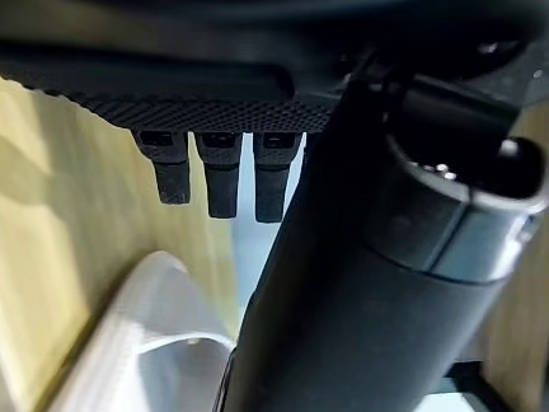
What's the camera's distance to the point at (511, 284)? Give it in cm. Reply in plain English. Relative to the camera, the point at (511, 284) sits at a depth of 39 cm.
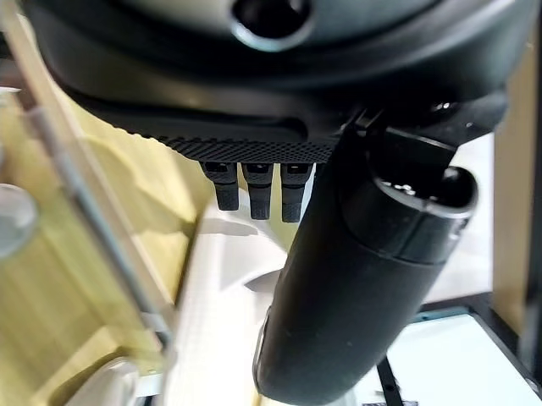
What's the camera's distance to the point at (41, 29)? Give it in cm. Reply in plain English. Relative to the camera, the point at (41, 29) sits at a depth of 4 cm.
